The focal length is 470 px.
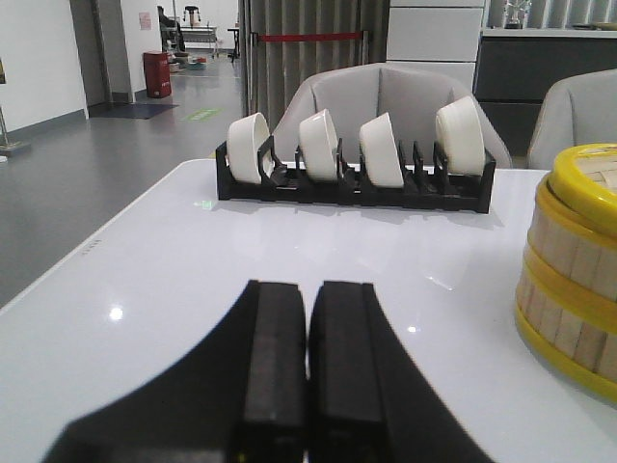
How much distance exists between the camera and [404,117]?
1042 mm

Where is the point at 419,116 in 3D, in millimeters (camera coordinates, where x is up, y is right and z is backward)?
(203, 239, -1027)

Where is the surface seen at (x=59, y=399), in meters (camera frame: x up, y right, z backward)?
(-0.140, -0.184, -0.352)

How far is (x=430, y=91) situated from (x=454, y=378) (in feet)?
2.517

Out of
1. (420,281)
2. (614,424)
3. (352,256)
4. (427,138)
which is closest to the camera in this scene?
(614,424)

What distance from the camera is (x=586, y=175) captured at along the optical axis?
1.200 ft

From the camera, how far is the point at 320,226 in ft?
2.113

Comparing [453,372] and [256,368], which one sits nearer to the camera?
[256,368]

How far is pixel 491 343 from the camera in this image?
41.4 cm

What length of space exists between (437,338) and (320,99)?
718 millimetres

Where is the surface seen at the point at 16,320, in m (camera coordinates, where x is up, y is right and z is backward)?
(-0.102, -0.270, -0.440)

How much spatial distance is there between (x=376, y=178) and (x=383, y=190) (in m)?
0.022

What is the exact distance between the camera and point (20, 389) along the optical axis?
0.361m

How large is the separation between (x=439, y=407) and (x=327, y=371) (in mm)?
19

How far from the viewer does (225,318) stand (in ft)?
0.317

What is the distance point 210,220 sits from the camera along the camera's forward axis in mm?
658

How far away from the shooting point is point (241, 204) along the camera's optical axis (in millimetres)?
711

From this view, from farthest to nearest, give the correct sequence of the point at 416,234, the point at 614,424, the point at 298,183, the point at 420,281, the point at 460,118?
the point at 298,183, the point at 460,118, the point at 416,234, the point at 420,281, the point at 614,424

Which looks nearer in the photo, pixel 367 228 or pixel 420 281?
pixel 420 281

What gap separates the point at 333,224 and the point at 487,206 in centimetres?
22.7

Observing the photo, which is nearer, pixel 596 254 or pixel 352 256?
pixel 596 254

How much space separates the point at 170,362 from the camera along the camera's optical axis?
38.9 centimetres

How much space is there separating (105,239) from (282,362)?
0.573 metres
